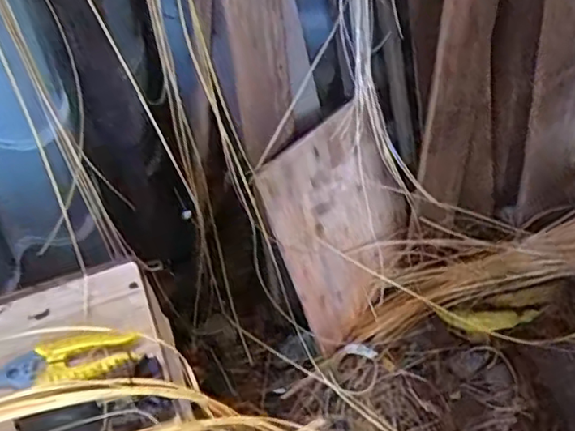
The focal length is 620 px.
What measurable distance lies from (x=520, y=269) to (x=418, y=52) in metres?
0.531

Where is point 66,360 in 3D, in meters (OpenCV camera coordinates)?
(-0.203, 0.134, 0.574)

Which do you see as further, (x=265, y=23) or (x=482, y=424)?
(x=482, y=424)

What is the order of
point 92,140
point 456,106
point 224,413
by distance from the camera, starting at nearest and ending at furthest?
1. point 224,413
2. point 92,140
3. point 456,106

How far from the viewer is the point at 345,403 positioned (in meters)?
1.277

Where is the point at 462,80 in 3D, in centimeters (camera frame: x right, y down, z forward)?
(32.4, -25.0, 115.6)

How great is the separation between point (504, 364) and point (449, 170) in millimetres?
422

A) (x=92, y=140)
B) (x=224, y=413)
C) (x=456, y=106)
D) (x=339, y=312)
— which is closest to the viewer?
(x=224, y=413)

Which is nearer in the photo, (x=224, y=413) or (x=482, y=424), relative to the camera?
(x=224, y=413)

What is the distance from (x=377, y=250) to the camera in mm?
1357

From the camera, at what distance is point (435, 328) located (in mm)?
1380

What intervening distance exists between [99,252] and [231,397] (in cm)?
41.0

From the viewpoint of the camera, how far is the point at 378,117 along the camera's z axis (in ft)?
4.058

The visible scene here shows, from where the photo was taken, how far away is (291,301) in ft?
4.088

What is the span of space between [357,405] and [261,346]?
0.240 m

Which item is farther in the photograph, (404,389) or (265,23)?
(404,389)

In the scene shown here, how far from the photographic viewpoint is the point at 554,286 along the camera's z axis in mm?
1381

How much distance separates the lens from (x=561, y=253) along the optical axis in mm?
1346

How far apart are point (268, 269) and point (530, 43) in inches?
25.85

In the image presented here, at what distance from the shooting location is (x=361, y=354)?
4.396 feet

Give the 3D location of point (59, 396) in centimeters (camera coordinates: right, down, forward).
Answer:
(-18.0, 14.3, 49.0)

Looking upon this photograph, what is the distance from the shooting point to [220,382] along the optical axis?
131.1 cm

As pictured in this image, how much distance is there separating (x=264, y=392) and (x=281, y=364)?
0.232 feet
